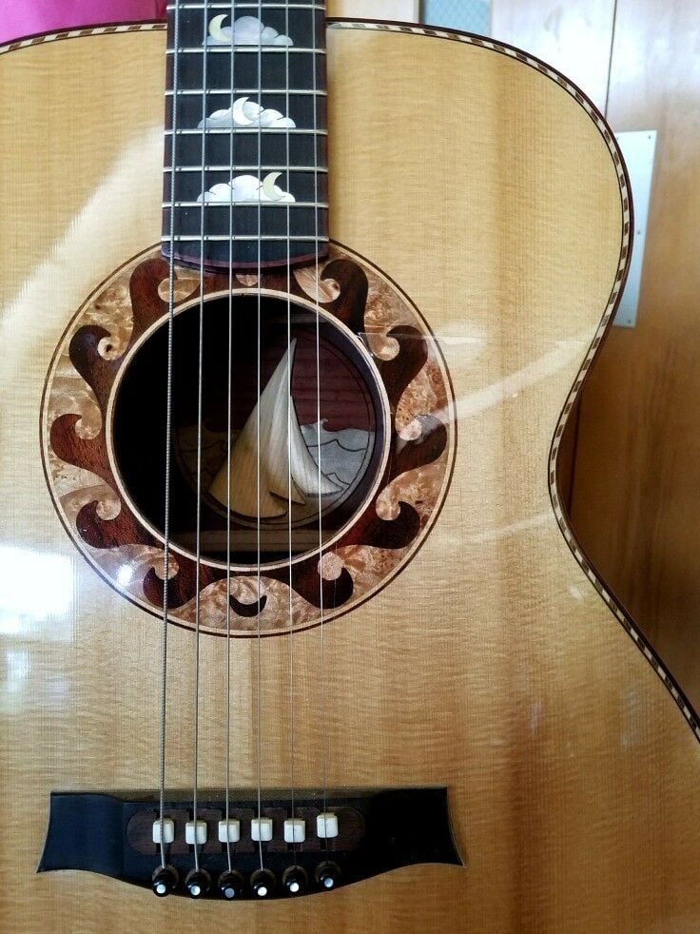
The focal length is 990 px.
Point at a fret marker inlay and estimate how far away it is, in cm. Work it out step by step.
Position in the image: (248, 190)
Edges: (199, 196), (293, 195)
Apparent size = √((293 − 199)² + (196 − 195)²) = 94 px
Actual size ≈ 3.4 cm
Depth = focal length × actual size / apparent size = 990 × 3.4 / 94 = 35.8 cm
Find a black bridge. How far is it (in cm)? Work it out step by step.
Position in the image: (255, 836)
Edges: (47, 842), (452, 836)
Apparent size = √((452 − 47)² + (842 − 836)²) = 405 px
Actual size ≈ 14.4 cm
Depth = focal length × actual size / apparent size = 990 × 14.4 / 405 = 35.2 cm
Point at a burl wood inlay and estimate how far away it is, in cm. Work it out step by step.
Position in the image: (310, 574)
Edges: (45, 449), (453, 449)
Apparent size = 453 − 45 = 408 px
Actual size ≈ 14.8 cm
Depth = focal length × actual size / apparent size = 990 × 14.8 / 408 = 35.9 cm
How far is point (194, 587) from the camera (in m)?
0.358
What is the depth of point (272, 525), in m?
0.407
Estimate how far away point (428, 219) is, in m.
0.361
